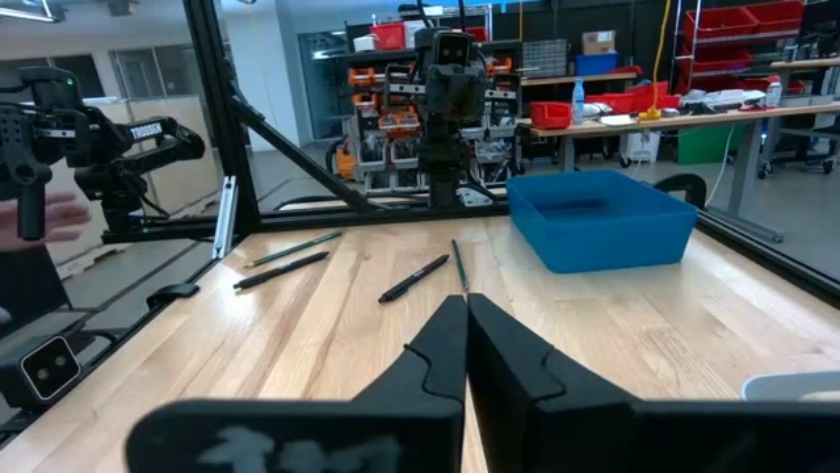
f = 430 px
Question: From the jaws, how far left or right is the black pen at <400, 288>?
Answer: 37 millimeters left

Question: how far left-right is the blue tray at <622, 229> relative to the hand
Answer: 222 millimeters right

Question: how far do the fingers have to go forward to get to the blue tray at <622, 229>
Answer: 370 millimeters

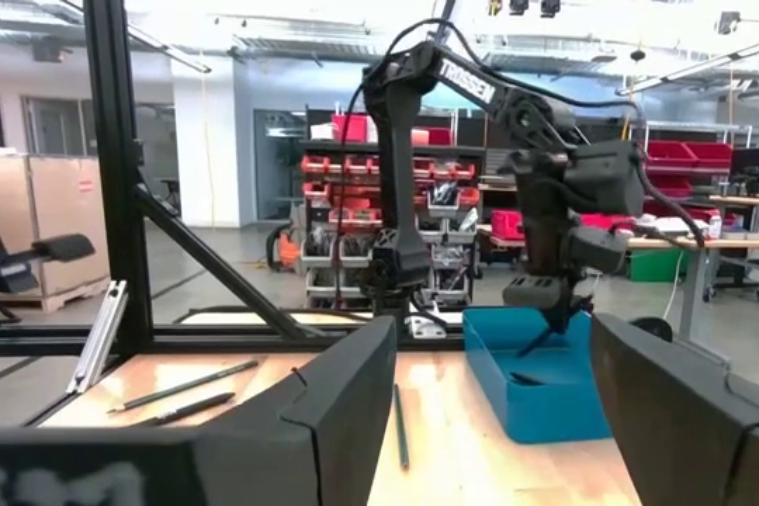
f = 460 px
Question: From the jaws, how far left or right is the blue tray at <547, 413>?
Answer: 87 millimeters right

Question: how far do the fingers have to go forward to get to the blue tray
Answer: 270 millimeters

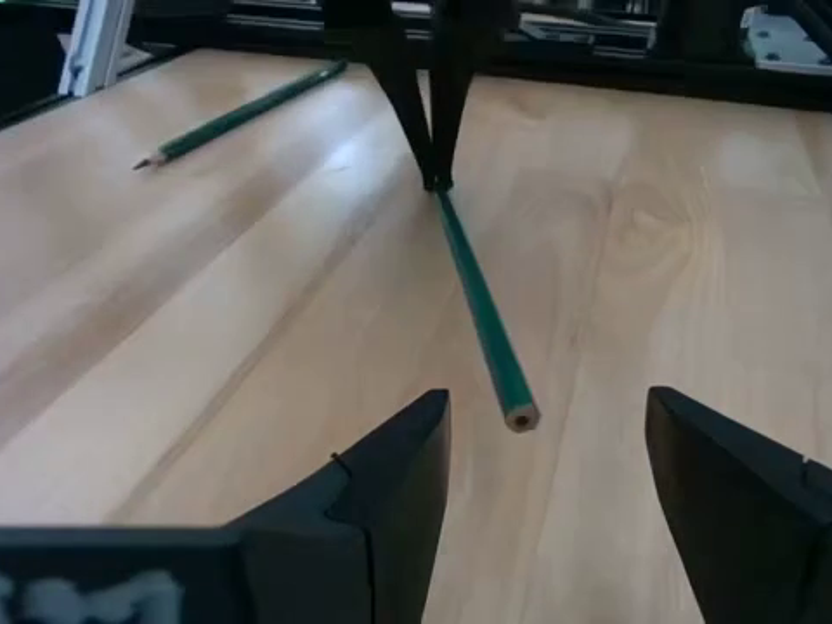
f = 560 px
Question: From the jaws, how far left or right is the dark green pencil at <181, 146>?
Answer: 164 millimeters left

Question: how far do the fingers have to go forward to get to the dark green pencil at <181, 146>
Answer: 189 millimeters

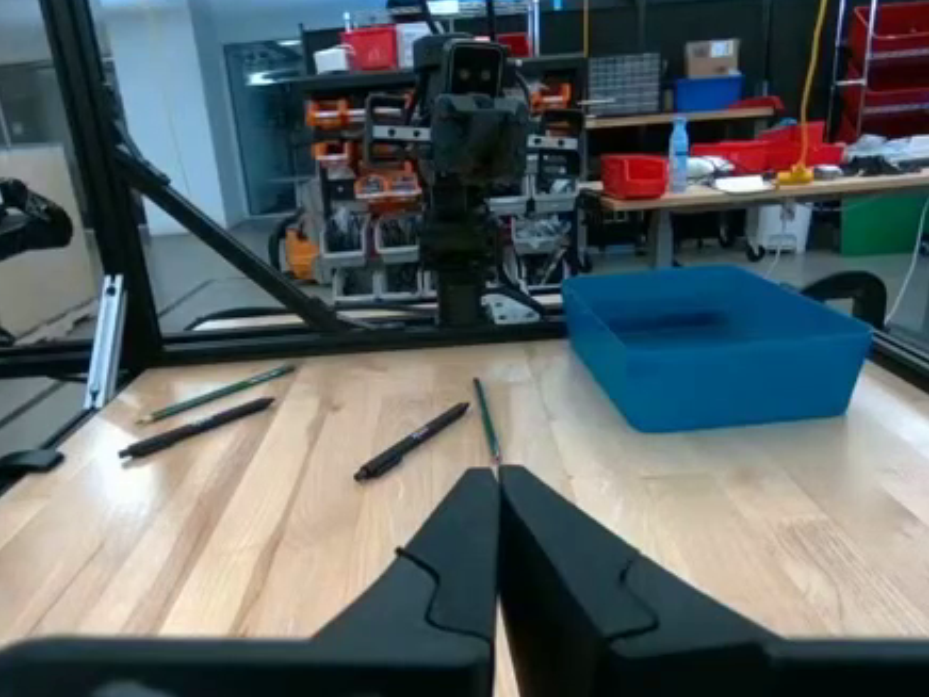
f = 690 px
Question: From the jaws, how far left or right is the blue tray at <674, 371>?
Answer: 168 millimeters right

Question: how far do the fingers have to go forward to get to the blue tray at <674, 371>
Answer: 372 millimeters

